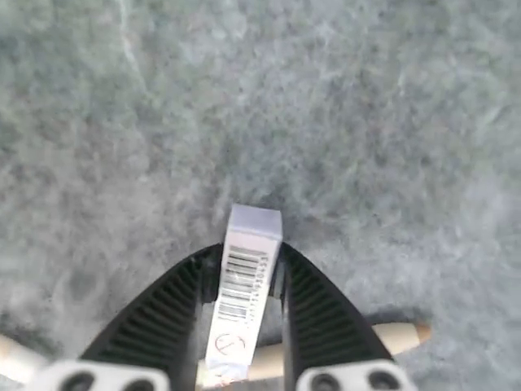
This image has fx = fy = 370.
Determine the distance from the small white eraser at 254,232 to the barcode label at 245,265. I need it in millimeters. 13 millimeters
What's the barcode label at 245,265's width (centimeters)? 1.2 centimeters
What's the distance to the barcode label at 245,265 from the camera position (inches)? 4.5 inches
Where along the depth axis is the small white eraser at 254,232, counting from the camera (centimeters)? 10.9 centimeters
